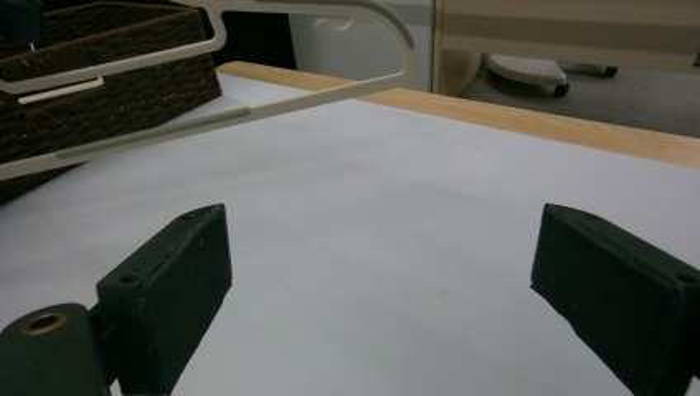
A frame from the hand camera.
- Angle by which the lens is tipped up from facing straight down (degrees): 50
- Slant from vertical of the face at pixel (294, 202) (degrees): 90
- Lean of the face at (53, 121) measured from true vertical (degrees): 3
